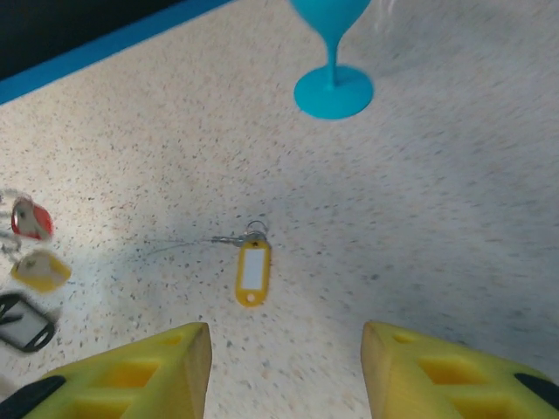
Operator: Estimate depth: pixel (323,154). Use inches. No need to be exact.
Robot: 11 inches.
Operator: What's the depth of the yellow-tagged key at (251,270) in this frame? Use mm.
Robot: 242 millimetres.
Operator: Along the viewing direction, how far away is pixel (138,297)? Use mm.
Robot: 245 millimetres.
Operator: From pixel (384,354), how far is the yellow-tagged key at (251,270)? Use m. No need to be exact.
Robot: 0.17 metres.
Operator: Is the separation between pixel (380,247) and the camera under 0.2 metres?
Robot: No.
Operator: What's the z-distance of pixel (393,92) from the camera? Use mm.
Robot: 314 millimetres.
